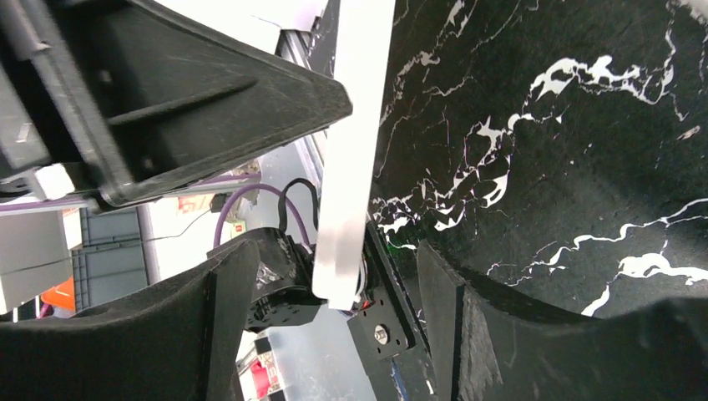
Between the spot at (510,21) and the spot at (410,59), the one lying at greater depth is the spot at (410,59).
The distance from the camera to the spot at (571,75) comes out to 191 mm.
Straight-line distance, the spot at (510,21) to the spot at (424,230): 163 mm.
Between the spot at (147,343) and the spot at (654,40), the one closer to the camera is the spot at (147,343).
